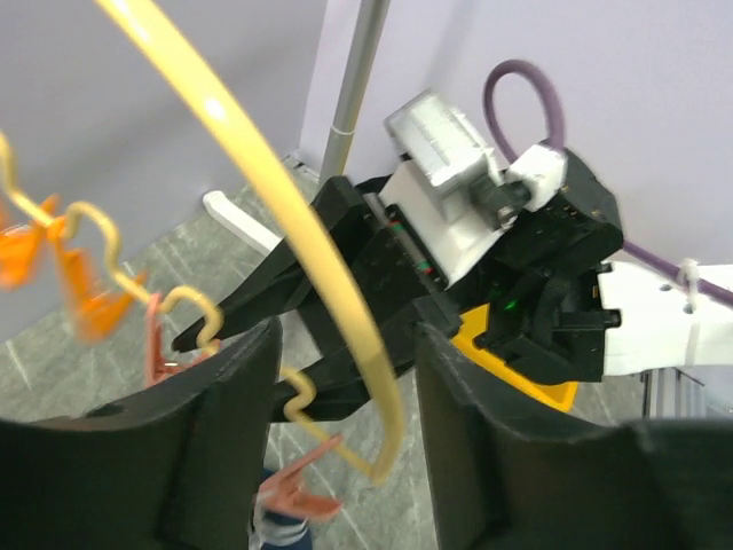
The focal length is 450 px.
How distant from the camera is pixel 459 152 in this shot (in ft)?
0.554

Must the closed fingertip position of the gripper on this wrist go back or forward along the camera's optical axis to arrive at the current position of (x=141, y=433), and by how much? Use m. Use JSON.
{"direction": "back", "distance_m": 0.092}

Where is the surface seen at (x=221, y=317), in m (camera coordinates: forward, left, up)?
(0.226, 0.072, -0.020)

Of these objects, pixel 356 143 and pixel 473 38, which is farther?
pixel 356 143

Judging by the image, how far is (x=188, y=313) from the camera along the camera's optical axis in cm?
55.0

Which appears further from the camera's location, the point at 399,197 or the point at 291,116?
the point at 291,116

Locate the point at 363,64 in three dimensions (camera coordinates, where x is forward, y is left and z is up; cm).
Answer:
(38.4, 0.1, 18.3)

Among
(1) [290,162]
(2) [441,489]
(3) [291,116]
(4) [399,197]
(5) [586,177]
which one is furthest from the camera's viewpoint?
(1) [290,162]

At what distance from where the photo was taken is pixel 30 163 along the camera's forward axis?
1.289 ft

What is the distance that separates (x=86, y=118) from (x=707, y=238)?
0.750 m

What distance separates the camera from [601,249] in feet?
0.815

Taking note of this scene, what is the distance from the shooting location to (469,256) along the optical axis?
202 mm

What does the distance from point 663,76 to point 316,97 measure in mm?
496

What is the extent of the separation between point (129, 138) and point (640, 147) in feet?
2.009

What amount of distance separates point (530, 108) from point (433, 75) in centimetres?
14.5

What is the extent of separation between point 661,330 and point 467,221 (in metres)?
0.160

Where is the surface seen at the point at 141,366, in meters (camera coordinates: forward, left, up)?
(0.494, 0.248, -0.098)

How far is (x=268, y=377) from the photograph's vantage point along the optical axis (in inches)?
4.97

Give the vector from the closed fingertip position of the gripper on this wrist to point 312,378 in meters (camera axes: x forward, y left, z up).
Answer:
(0.059, 0.019, -0.029)

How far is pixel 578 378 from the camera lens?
0.297 meters

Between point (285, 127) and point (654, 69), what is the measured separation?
0.527 metres

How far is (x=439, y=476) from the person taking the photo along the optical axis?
0.097 metres

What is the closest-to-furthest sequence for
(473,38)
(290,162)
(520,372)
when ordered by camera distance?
(520,372) → (473,38) → (290,162)

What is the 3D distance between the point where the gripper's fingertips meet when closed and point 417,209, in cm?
8.9

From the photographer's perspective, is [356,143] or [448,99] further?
[356,143]

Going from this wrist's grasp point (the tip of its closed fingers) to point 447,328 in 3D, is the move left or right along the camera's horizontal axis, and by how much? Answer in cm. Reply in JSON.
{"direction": "right", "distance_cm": 4.1}

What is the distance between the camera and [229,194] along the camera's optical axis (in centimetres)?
70.0
